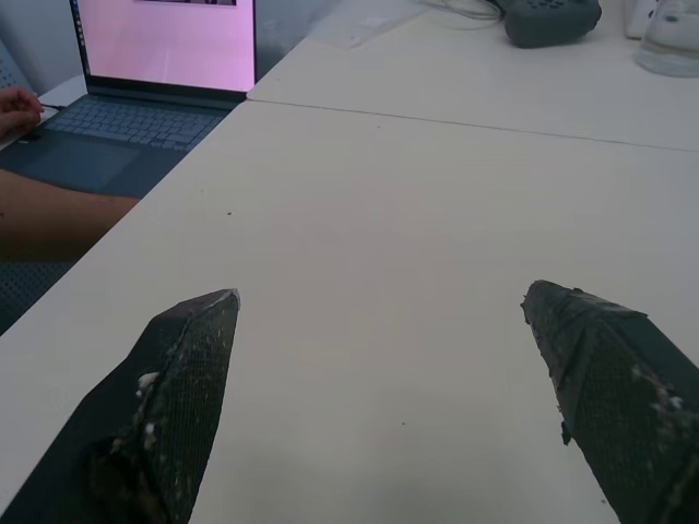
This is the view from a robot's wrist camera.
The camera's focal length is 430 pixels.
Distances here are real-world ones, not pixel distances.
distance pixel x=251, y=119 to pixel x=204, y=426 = 0.352 m
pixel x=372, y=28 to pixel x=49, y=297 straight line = 0.504 m
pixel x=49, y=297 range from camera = 0.224 m
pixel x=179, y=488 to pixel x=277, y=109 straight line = 0.378 m
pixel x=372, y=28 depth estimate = 0.558 m
